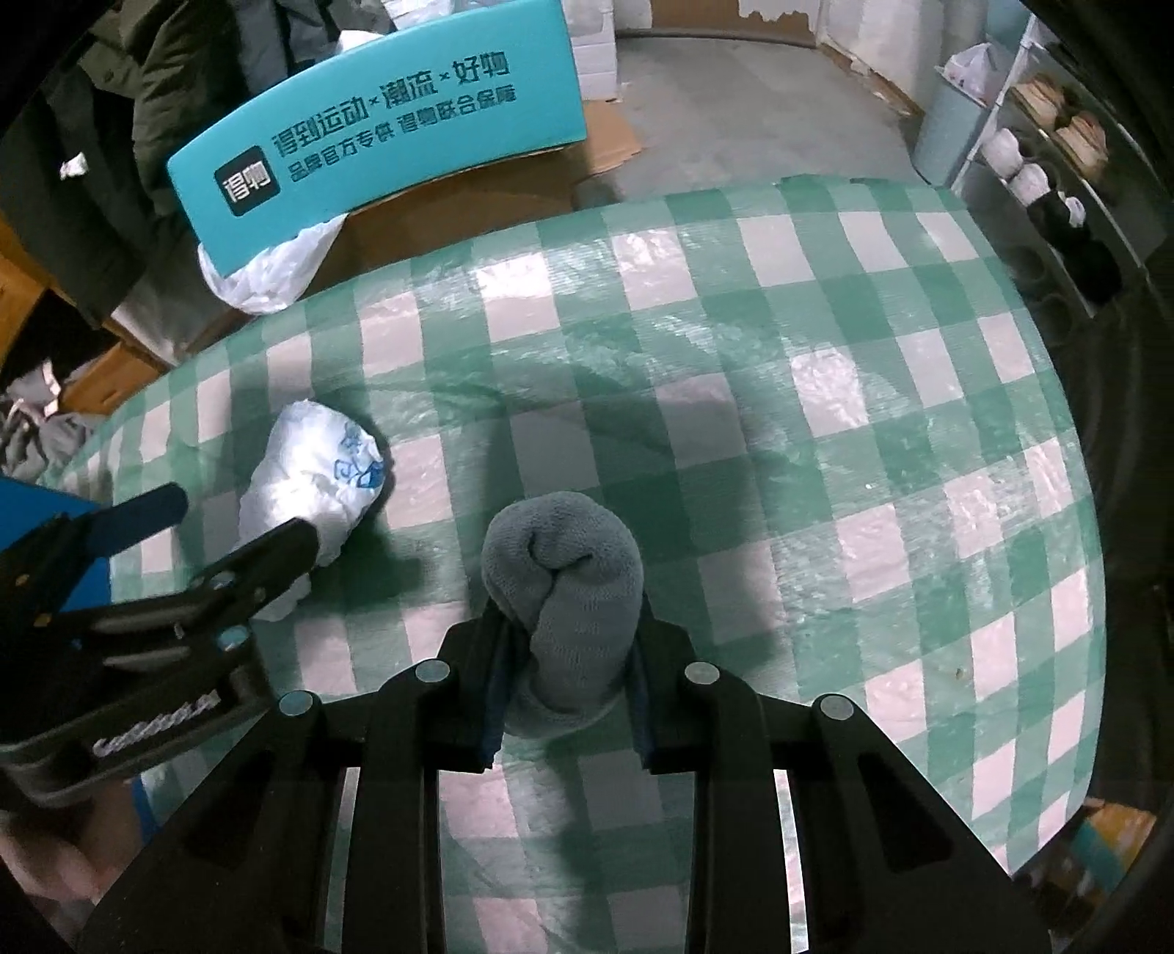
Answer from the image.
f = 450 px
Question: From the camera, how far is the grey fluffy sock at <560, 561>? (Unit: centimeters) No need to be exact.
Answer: I'd estimate 9 cm.

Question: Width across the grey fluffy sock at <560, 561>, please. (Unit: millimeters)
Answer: The grey fluffy sock at <560, 561>: about 27 mm.

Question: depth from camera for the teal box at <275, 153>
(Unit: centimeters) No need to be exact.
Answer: Roughly 23 cm from the viewpoint.

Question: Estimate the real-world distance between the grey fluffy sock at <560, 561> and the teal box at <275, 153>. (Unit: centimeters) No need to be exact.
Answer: I'd say 37 cm.

